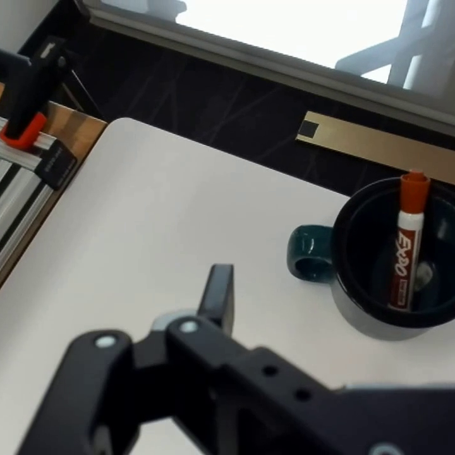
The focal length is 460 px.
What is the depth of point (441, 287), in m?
0.333
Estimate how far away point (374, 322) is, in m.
0.315
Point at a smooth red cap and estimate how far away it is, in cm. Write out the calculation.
Pixel: (416, 182)
Edges: (414, 214), (416, 169)
Size in pixels = √((416 − 414)² + (214 − 169)²) = 45 px
Actual size ≈ 2.9 cm
Depth = focal length × actual size / size in pixels = 460 × 2.9 / 45 = 29.6 cm
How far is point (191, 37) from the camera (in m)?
1.386
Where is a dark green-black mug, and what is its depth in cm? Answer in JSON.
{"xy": [340, 254], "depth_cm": 30.6}
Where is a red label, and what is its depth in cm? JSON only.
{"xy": [405, 242], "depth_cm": 31.8}
